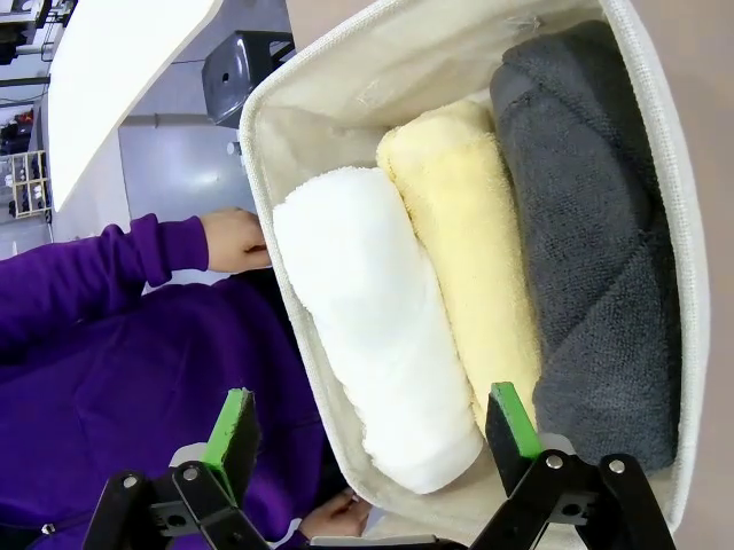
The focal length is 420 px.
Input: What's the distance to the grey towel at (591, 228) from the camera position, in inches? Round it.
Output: ~6 inches
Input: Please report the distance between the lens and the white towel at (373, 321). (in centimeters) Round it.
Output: ~24 centimeters
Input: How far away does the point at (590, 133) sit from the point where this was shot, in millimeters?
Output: ~157 millimeters
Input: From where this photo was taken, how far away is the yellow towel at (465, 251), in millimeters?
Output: ~231 millimeters
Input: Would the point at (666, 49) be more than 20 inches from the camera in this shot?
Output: Nope
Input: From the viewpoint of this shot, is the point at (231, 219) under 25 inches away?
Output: Yep
